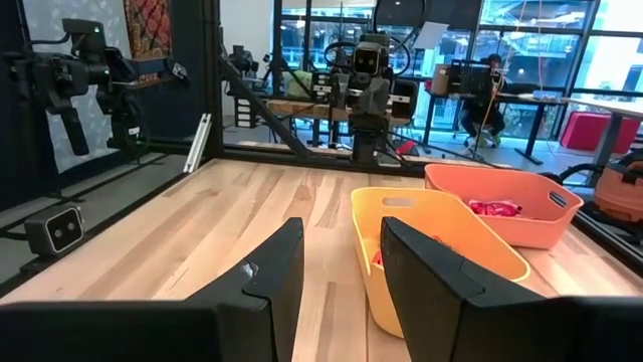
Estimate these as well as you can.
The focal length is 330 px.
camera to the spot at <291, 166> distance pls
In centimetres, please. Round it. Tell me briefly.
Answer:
Along the camera's viewing axis, the spot at <291, 166> is 78 centimetres out.
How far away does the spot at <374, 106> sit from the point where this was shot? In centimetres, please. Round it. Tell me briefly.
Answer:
In camera coordinates, the spot at <374, 106> has a depth of 58 centimetres.
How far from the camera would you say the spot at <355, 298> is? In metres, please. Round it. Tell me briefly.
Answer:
The spot at <355, 298> has a depth from the camera of 0.35 metres.
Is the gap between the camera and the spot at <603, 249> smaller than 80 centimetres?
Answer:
Yes
